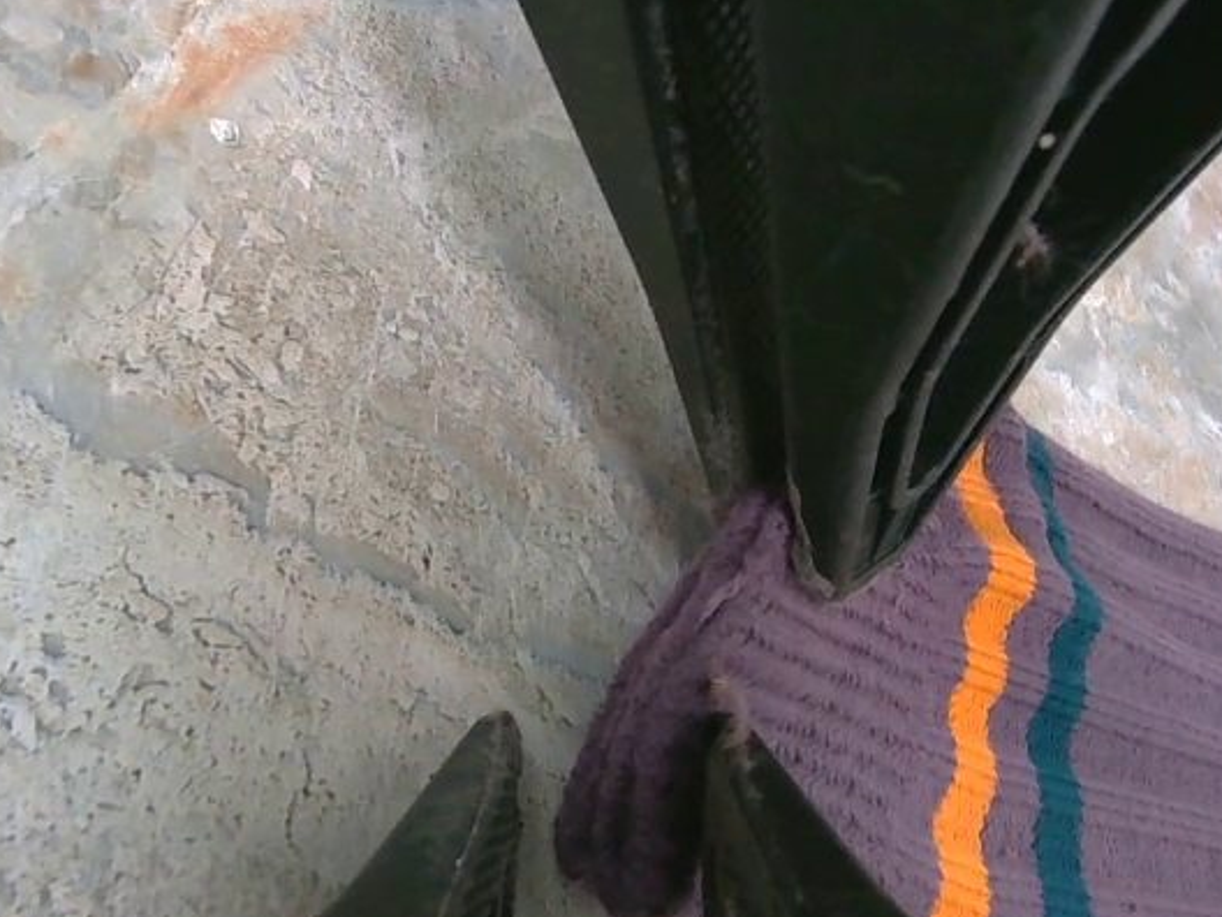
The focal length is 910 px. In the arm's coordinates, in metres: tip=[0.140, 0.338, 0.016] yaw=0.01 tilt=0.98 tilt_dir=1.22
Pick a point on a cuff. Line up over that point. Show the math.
Cuff: at (639, 804)
Spot straight below the gripper: (609, 765)
Error right in the image: about 0.003 m
Error up in the image: about -0.003 m
Image right, in the arm's axes = (cos(yaw), sin(yaw)) = (cos(0.01), sin(0.01)) = (1.000, 0.010)
Image up, in the arm's axes = (-sin(yaw), cos(yaw)) = (-0.010, 1.000)
Move = error right * image right + error up * image up = 0.003 * (1.000, 0.010) + (-0.003) * (-0.010, 1.000) = (0.003, -0.003) m
Target = tip + move = (0.140, 0.338) + (0.003, -0.003) = (0.143, 0.335) m
Distance to move = sqrt(0.003^2 + (-0.003)^2) = 0.004 m
Lined up already (within 0.02 m)? 0.004 < 0.02, so yes
